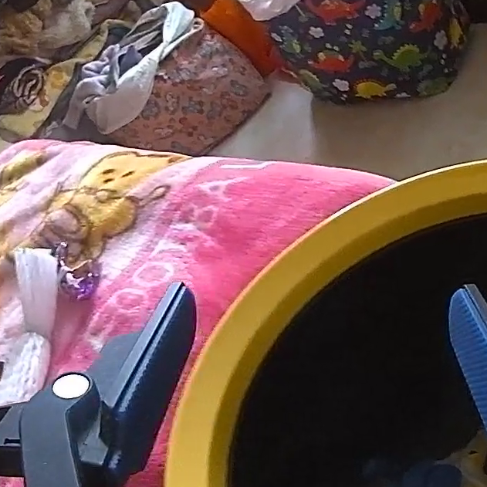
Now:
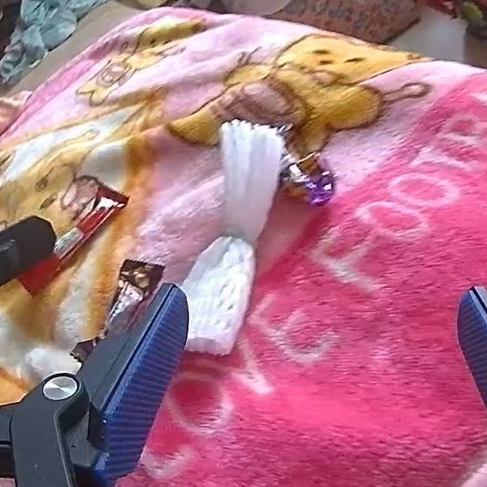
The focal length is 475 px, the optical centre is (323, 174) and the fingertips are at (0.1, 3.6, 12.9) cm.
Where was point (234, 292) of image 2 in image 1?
[30, 370]
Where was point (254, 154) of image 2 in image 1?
[32, 272]
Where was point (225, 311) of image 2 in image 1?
[23, 384]
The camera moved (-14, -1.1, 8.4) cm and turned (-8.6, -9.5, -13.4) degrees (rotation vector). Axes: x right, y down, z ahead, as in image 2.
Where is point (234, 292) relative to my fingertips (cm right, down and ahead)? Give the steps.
Same point in image 1: (30, 370)
Lens distortion: too large to triangulate
Depth by eye ≈ 23.9 cm
Right of the camera ≈ -4.6 cm
Down from the camera ≈ 6.1 cm
Offset = (right, down, depth) - fingertips = (-4.6, 6.1, 23.9) - (0.1, 3.6, 12.9) = (-4.7, 2.5, 11.0) cm
Between the fingers? no
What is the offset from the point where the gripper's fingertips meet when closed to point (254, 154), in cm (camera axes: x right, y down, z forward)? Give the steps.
Same point in image 1: (32, 272)
Lens distortion: too large to triangulate
Depth by eye ≈ 27.7 cm
Right of the camera = (x - centre x) * depth / focal length = (254 - 323) * 27.7 / 475 = -4.0 cm
Down from the camera = (y - centre y) * depth / focal length = (154 - 174) * 27.7 / 475 = -1.2 cm
Offset = (right, down, depth) - fingertips = (-4.0, -1.2, 27.7) - (0.1, 3.6, 12.9) = (-4.1, -4.8, 14.8) cm
Between the fingers? no
